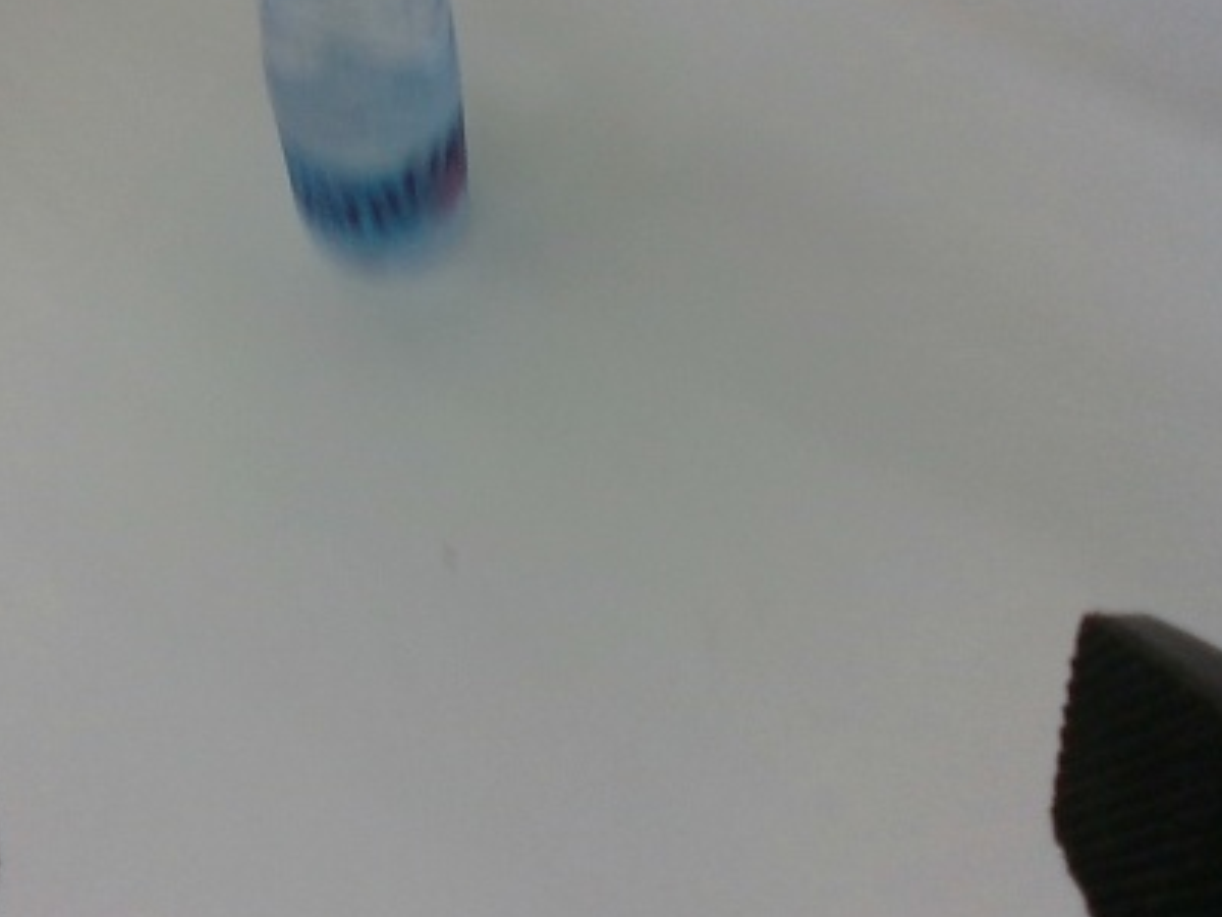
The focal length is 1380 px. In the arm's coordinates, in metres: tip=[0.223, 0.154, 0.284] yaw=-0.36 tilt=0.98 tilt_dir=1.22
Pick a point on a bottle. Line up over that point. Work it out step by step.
Bottle: at (358, 35)
Going straight down, the gripper lands: below the image
Offset right in the image ≈ -0.044 m
Offset up in the image ≈ 0.303 m
Image right, in the arm's axes = (cos(yaw), sin(yaw)) = (cos(-0.36), sin(-0.36)) = (0.936, -0.352)
Image up, in the arm's axes = (-sin(yaw), cos(yaw)) = (0.352, 0.936)
Move = offset right × image right + offset up × image up = -0.044 × (0.936, -0.352) + 0.303 × (0.352, 0.936) = (0.065, 0.299) m
Target = tip + move = (0.223, 0.154) + (0.065, 0.299) = (0.288, 0.453) m
Length of the move = √(0.065² + 0.299²) = 0.306 m
Lined up before moving (within 0.02 m)? 0.306 ≥ 0.02, so no
